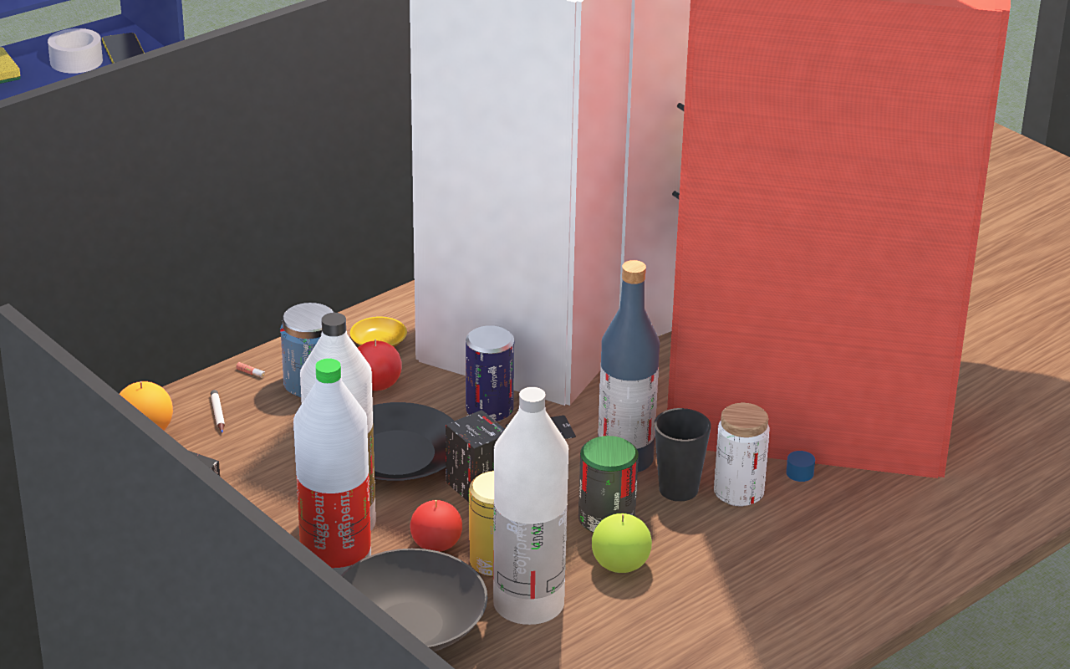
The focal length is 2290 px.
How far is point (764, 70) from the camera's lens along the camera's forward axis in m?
2.78

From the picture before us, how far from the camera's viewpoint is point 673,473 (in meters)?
2.98

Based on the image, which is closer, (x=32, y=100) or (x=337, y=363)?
(x=337, y=363)

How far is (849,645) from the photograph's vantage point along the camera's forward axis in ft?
9.10

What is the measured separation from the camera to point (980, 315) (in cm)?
339.9

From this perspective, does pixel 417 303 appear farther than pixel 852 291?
Yes

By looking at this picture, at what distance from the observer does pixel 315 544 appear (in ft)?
9.21

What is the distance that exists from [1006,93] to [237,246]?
2.91m

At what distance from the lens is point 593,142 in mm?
3011

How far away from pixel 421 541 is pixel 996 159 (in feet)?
4.61

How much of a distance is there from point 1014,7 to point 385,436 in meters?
3.69

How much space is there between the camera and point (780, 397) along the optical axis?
9.961 feet

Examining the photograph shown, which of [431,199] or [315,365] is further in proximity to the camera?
[431,199]

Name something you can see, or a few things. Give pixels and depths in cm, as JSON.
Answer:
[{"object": "jar", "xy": [741, 454], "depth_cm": 294.8}, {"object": "can", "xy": [490, 372], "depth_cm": 310.0}]

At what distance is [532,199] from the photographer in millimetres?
3036

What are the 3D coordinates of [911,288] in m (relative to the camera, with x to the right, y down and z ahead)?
(0.478, -0.058, 2.910)

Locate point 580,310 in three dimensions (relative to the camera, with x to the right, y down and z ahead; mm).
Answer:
(62, -33, 3130)

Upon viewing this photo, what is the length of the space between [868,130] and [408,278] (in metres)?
1.20
